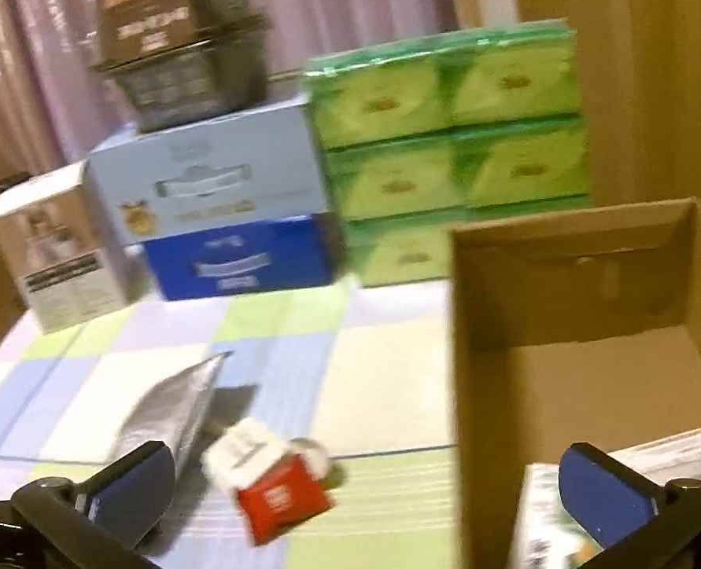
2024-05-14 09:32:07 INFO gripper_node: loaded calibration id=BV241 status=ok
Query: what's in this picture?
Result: A table with a checked cloth holding stacked boxes, green packs, some small packets and a cardboard box, with gripper jaws at the bottom edge.
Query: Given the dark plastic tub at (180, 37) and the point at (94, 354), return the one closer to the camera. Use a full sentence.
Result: Comparing the dark plastic tub at (180, 37) with the point at (94, 354), the nearer to the camera is the dark plastic tub at (180, 37).
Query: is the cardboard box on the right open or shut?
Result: It's open.
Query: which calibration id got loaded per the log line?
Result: The calibration id is BV241.
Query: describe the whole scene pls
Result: A table is covered with a pastel checked cloth, with blue boxes, a dark container and stacked green packs toward the back. A few small packets, one of them red and one silvery, lie nearer the camera, next to a brown cardboard box with something white inside. There are curtains behind on the left, and two dark gripper fingers show at the bottom.
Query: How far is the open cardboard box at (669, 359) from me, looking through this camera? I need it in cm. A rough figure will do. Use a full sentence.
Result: Judging by eye, the open cardboard box at (669, 359) is 45 centimetres from the camera.
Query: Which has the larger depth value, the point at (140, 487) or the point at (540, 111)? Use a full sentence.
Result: Of the point at (140, 487) and the point at (540, 111), the camera is farther from the point at (540, 111).
